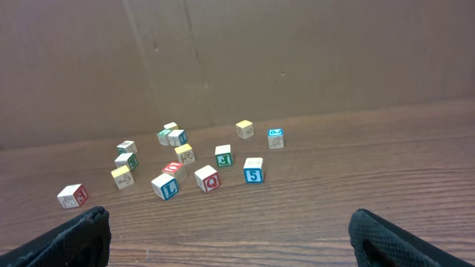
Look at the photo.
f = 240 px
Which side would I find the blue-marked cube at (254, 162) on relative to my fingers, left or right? Right
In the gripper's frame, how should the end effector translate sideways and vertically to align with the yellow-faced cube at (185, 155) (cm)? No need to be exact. Left by 10 centimetres; down by 17 centimetres
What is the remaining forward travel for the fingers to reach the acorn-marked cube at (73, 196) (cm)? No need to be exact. 26 centimetres
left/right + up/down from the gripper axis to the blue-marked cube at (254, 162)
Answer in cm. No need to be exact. Right by 3 centimetres; down by 14 centimetres
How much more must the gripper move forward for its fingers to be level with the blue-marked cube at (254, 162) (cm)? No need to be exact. 27 centimetres
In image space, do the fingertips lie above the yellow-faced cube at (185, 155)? No
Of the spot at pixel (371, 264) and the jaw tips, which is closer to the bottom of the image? The spot at pixel (371, 264)
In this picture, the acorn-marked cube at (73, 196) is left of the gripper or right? Left
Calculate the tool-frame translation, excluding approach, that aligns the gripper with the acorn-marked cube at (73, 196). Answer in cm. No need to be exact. Left by 29 centimetres; down by 21 centimetres
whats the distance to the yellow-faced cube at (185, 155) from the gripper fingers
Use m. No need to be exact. 0.41 metres
